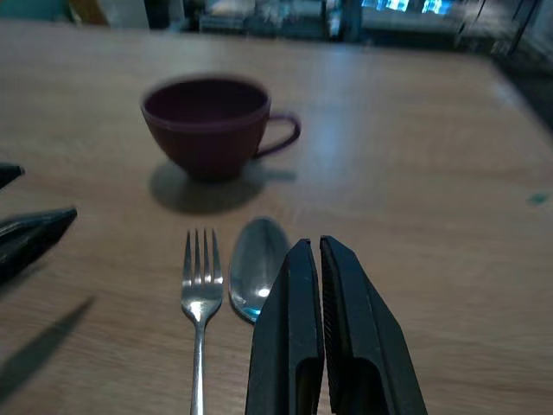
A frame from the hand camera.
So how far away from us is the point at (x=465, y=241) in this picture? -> 23.2 centimeters.
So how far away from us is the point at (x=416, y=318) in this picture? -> 18.7 centimeters.
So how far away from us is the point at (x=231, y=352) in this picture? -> 17.2 centimeters.
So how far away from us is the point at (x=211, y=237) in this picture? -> 23.1 centimeters.
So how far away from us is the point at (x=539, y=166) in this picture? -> 30.4 centimeters.
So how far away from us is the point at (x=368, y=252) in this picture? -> 22.4 centimeters.
